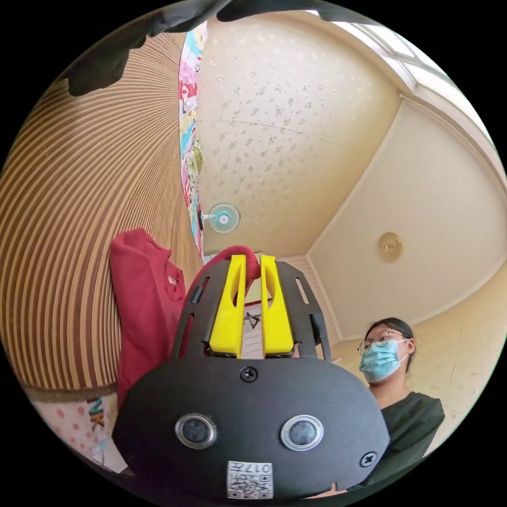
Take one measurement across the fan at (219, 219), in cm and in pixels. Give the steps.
True span ≈ 41.1 cm
Edge pixels: (219, 203), (219, 232)
Apparent span = 232 - 203 = 29 px
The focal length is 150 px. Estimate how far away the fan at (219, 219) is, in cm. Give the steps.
Depth = focal length * true span / apparent span = 150 * 41.1 / 29 = 212.6 cm
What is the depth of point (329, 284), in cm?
369.1
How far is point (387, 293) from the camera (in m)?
2.10
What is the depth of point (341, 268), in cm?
321.3
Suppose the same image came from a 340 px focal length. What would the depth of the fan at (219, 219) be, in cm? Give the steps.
Depth = focal length * true span / apparent span = 340 * 41.1 / 29 = 481.9 cm
